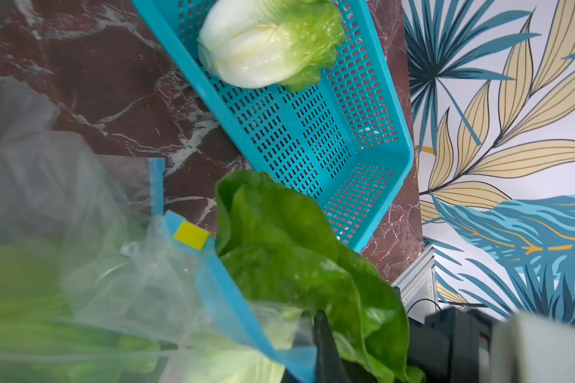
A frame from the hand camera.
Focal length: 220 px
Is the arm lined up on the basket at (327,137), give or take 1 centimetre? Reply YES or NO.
NO.

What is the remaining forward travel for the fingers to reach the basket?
The basket is 34.7 centimetres ahead.

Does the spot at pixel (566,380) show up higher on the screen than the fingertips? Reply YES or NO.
NO.

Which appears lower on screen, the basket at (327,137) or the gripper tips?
The gripper tips are lower in the image.

